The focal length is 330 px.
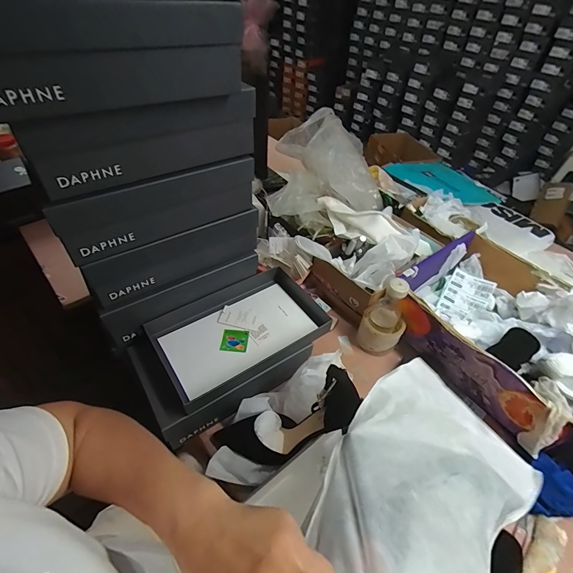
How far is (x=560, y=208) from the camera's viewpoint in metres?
2.16

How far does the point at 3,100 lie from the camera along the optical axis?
0.31 m

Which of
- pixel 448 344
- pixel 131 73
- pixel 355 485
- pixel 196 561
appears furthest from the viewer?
pixel 448 344

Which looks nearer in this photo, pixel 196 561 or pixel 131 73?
pixel 196 561

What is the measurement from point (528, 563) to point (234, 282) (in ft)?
2.15

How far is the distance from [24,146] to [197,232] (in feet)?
0.81

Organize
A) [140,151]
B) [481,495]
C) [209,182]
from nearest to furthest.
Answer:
1. [481,495]
2. [140,151]
3. [209,182]

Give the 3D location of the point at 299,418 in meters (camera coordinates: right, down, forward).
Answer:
(0.024, 0.233, 0.578)

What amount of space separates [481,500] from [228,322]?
18.37 inches

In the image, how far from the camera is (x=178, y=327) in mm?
632

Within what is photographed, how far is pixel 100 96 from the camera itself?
400 millimetres

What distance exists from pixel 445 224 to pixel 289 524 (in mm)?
891

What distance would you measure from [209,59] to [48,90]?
0.19 metres

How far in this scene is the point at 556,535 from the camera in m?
0.51

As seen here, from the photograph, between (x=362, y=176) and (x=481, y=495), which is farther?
(x=362, y=176)

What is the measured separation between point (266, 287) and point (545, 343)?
0.59 m

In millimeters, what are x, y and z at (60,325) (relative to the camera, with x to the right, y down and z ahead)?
(-784, 134, 1140)

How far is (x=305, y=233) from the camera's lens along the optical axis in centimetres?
89.4

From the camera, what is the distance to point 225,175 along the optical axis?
1.688ft

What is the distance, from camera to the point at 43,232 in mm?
888

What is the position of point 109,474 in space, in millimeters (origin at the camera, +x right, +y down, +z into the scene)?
(-161, 170, 298)

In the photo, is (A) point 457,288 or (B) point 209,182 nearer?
(B) point 209,182

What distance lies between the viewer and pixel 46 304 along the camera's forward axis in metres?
1.08
